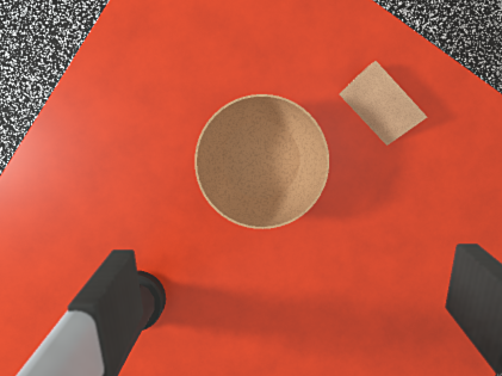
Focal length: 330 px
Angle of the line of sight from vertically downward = 7°
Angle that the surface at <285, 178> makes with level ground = 1°
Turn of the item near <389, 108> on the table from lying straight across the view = 45°
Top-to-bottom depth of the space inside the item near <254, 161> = 74 mm
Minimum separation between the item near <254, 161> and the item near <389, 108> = 82 mm
